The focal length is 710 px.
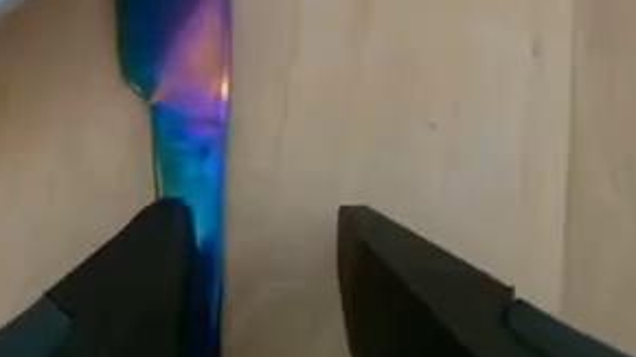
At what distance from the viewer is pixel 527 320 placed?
74 millimetres

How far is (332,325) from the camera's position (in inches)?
3.84

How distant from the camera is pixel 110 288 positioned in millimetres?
73

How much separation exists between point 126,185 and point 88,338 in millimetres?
36

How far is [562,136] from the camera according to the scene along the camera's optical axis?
0.341 feet

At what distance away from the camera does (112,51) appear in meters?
0.097

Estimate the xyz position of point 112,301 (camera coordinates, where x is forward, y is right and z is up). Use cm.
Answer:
(7.0, -2.1, -1.2)

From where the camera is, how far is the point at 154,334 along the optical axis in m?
0.074

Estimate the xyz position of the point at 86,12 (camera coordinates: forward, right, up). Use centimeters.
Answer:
(9.7, -3.3, 2.4)

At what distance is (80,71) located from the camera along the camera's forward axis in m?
0.096

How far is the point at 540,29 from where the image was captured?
0.345 ft

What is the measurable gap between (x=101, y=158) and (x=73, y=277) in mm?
25

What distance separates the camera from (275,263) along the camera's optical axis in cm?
9.7

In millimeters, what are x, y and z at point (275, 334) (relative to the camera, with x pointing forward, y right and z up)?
(97, -6, -20)
